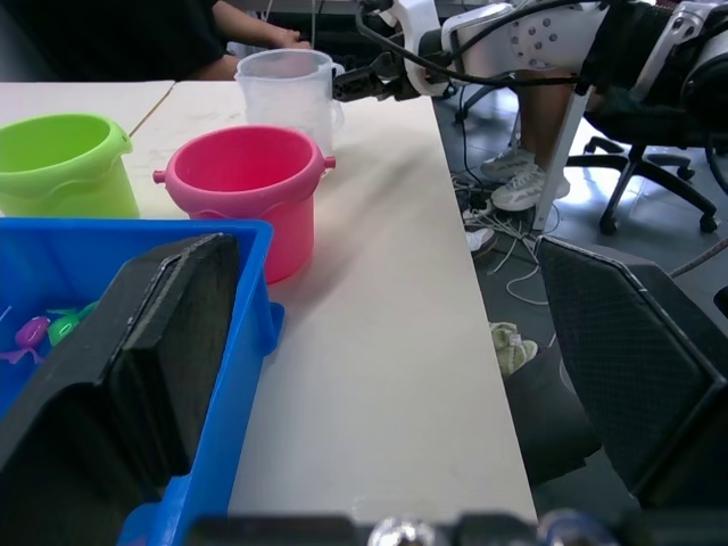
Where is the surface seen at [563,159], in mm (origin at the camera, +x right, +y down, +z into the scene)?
(574, -318, 1274)

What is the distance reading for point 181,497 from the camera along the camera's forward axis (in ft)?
0.543

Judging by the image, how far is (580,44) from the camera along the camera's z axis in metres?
0.343

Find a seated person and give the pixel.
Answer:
(535, 101)

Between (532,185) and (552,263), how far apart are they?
55.10 inches

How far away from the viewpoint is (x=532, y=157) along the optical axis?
4.640 feet

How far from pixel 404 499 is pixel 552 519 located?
0.712ft

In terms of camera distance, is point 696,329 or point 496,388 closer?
point 696,329

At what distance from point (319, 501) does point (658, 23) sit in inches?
15.45

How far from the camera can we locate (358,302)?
0.346 m

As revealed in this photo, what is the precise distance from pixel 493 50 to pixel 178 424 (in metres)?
0.392

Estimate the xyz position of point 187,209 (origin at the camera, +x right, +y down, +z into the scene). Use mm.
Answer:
(-122, -42, 306)

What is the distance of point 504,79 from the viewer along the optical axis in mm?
389

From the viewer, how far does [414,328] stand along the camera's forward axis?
32.8 cm

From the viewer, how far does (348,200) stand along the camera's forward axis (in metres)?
0.445

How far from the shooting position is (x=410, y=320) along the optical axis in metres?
0.333

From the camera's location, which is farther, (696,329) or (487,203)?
(487,203)
